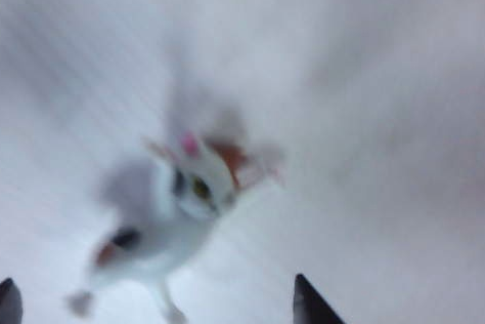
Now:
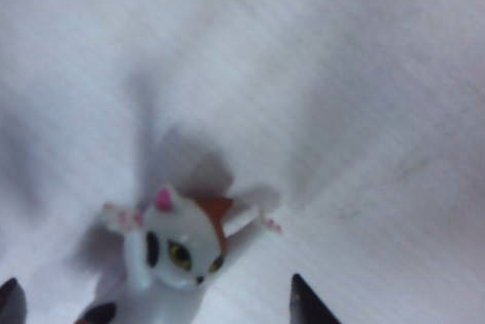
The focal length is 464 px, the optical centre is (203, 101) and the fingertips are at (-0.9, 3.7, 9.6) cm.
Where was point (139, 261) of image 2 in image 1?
[165, 189]
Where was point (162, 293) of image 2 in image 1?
[180, 221]
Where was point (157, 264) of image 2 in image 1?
[180, 193]
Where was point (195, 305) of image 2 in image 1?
[204, 238]
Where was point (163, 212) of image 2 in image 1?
[188, 152]
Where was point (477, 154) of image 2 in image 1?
[458, 130]
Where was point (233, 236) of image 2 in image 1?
[242, 184]
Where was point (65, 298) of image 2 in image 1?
[85, 226]
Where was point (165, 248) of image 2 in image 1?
[189, 181]
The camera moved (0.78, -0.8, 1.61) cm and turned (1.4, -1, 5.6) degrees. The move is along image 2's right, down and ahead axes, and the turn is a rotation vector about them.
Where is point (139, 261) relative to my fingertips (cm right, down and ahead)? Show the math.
In image 1: (165, 189)
Lens distortion: small
Without the rotation = (165, 189) rotated by (-1.4, 1, -5.6) degrees = (182, 204)
Disparity in y = 204 - 261 = -57 px
Pixels from centre = 204 - 101 = 103 px
Depth = (focal length * move down - pixels from centre * move ahead) / disparity = (464 * (-0.8) - 103 * 1.61) / (-57) = (-371.2 - 165.83) / (-57) = -537.03 / (-57) = 9.4 cm
Right of the camera = (x - centre x) * depth / focal length = (139 - 203) * 9.4 / 464 = -1.3 cm
Down from the camera = (y - centre y) * depth / focal length = (261 - 101) * 9.4 / 464 = 3.2 cm
Offset = (right, down, depth) - fingertips = (-1.3, 3.2, 9.4) - (-0.9, 3.7, 9.6) = (-0.4, -0.5, -0.2) cm
Between the fingers? yes
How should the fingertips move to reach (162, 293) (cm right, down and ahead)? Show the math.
In image 1: (180, 221)
Lens distortion: small
Without the rotation = (180, 221) rotated by (-1.4, 1, -5.6) degrees = (200, 234)
Disparity in y = 234 - 293 = -59 px
Pixels from centre = 234 - 101 = 133 px
Depth = (focal length * move down - pixels from centre * move ahead) / disparity = (464 * (-0.8) - 133 * 1.61) / (-59) = (-371.2 - 214.13) / (-59) = -585.33 / (-59) = 9.9 cm
Right of the camera = (x - centre x) * depth / focal length = (162 - 203) * 9.9 / 464 = -0.9 cm
Down from the camera = (y - centre y) * depth / focal length = (293 - 101) * 9.9 / 464 = 4.1 cm
Offset = (right, down, depth) - fingertips = (-0.9, 4.1, 9.9) - (-0.9, 3.7, 9.6) = (0.0, 0.4, 0.3) cm
Between the fingers? yes
